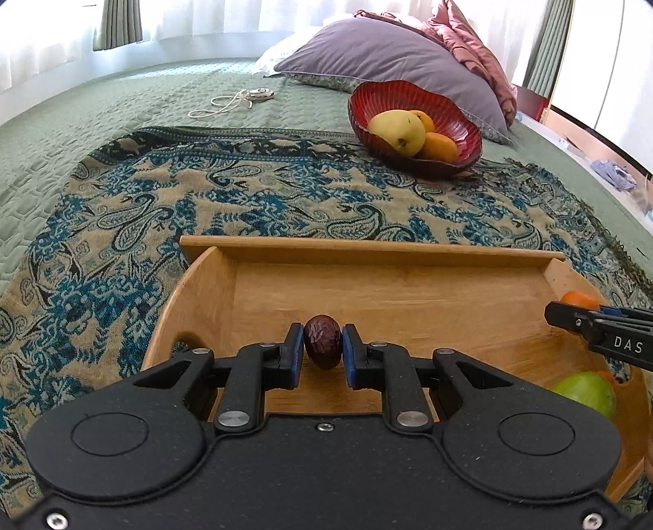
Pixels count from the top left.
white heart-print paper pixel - No white heart-print paper in this image.
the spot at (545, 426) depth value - 4.7 centimeters.
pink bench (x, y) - No pink bench in this image.
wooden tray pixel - (367, 249)
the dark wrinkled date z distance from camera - 14.1 centimeters.
